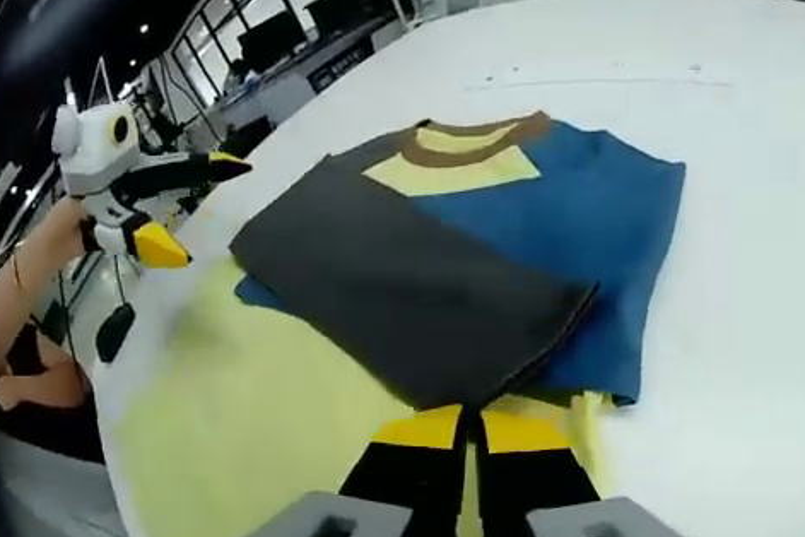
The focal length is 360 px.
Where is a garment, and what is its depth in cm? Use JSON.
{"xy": [475, 264], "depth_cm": 18.0}
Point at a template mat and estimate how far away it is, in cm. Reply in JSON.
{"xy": [236, 416], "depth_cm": 16.7}
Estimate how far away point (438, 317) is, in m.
0.165
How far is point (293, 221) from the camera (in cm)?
27.9
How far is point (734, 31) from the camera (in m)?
0.317
